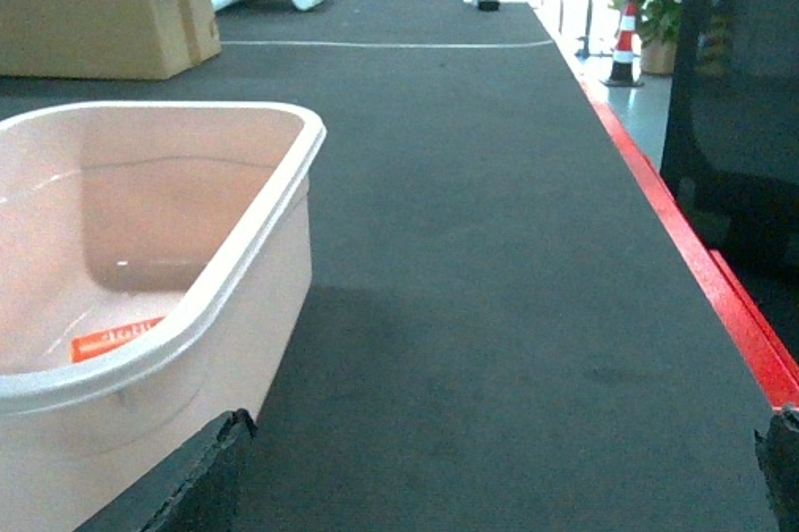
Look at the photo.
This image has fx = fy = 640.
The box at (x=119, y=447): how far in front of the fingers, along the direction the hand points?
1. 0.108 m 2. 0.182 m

1

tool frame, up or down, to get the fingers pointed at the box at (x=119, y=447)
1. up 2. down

2

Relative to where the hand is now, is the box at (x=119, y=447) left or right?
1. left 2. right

1

